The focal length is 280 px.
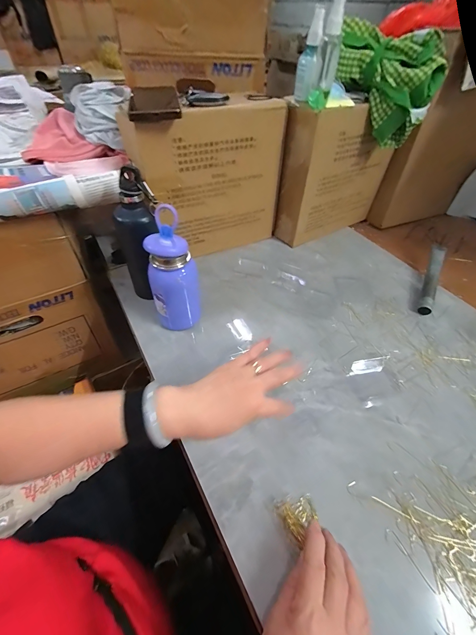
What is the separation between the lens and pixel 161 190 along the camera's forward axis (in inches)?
20.22

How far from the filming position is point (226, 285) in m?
0.583

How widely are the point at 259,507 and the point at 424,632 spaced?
0.584 ft

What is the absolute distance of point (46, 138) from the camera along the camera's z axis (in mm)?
571

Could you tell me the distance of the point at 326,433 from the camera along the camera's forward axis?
1.255 feet

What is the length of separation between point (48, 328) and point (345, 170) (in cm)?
74.1

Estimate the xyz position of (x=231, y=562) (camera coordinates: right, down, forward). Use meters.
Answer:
(-0.007, 0.252, 0.291)

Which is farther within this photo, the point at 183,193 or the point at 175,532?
the point at 175,532

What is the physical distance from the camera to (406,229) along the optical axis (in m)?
0.786

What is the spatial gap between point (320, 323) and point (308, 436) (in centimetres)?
21.4

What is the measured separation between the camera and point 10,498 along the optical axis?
54.7 cm

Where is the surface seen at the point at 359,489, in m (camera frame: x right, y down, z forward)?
(0.146, 0.207, 0.340)

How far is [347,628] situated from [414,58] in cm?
78.9

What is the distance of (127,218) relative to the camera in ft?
1.449

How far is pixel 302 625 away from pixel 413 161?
857 mm

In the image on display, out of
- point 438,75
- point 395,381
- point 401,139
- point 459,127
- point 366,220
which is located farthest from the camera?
point 366,220

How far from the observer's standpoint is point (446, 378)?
45.2cm

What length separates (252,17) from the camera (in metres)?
0.575

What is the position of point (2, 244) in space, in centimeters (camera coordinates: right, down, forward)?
(-40.0, -12.4, 48.0)

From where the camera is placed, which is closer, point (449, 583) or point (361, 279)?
point (449, 583)

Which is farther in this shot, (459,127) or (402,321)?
(459,127)

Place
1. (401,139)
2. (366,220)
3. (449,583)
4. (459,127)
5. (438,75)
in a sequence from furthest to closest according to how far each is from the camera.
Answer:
(366,220), (459,127), (401,139), (438,75), (449,583)

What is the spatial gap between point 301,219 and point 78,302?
1.738ft
